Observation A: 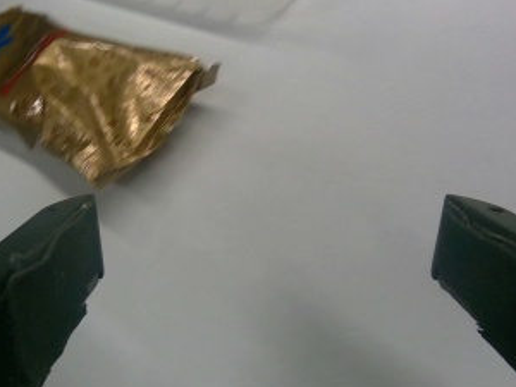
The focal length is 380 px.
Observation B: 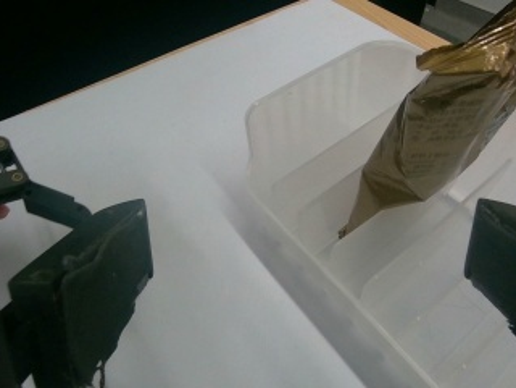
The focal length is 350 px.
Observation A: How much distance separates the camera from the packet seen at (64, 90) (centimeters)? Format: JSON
{"estimate_cm": 18.4}

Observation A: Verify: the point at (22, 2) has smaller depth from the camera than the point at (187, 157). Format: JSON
{"estimate": false}

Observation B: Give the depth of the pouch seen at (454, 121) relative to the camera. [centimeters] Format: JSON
{"estimate_cm": 11.8}

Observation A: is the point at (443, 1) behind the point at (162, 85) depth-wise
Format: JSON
{"estimate": true}

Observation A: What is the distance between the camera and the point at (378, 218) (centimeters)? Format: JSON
{"estimate_cm": 17.7}

